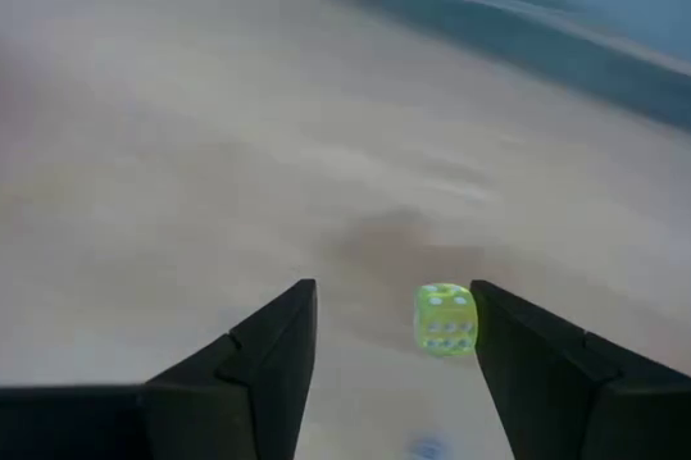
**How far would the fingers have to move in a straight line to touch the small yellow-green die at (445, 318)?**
The gap from the gripper tips to the small yellow-green die at (445, 318) is around 0.5 in.

